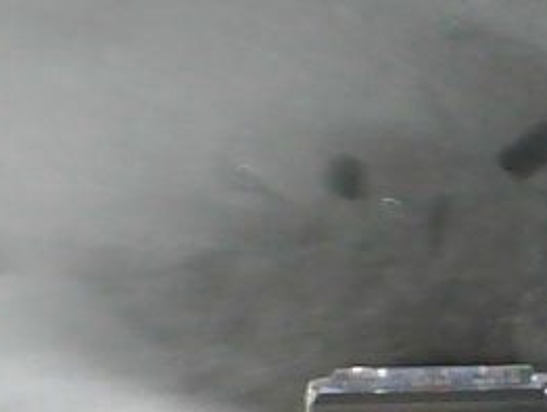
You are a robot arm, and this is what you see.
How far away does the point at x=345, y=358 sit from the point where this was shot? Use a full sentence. Looking through the camera, the point at x=345, y=358 is about 7.0 inches away.
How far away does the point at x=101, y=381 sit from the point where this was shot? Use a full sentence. Looking through the camera, the point at x=101, y=381 is about 7.2 inches away.
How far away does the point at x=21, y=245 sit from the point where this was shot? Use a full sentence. Looking through the camera, the point at x=21, y=245 is about 7.4 inches away.
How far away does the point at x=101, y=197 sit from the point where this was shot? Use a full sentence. Looking through the camera, the point at x=101, y=197 is about 7.3 inches away.
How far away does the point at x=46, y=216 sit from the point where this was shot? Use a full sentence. Looking through the camera, the point at x=46, y=216 is about 7.3 inches away.
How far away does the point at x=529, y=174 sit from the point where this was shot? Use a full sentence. Looking through the camera, the point at x=529, y=174 is about 6.9 inches away.
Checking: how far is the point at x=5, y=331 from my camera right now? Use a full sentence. The estimated depth of the point at x=5, y=331 from the camera is 7.4 inches.
